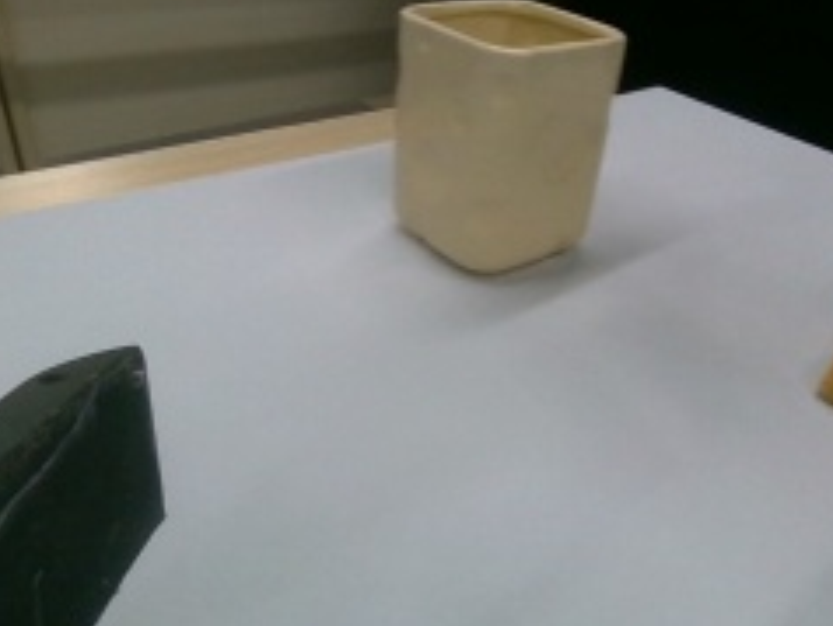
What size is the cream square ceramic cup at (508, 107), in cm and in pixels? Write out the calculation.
Real size: about 13.6 cm
Endpoints: (501, 272), (514, 3)
Size in the image = sqrt((514 - 501)^2 + (272 - 3)^2) = 269 px
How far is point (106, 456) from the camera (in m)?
0.079
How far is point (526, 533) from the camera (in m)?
0.238
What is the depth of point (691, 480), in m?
0.263
